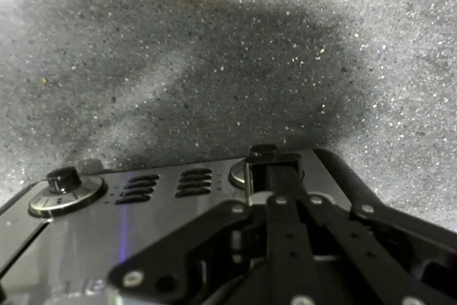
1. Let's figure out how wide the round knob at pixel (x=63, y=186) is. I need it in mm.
19
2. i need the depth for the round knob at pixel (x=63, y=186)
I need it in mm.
205
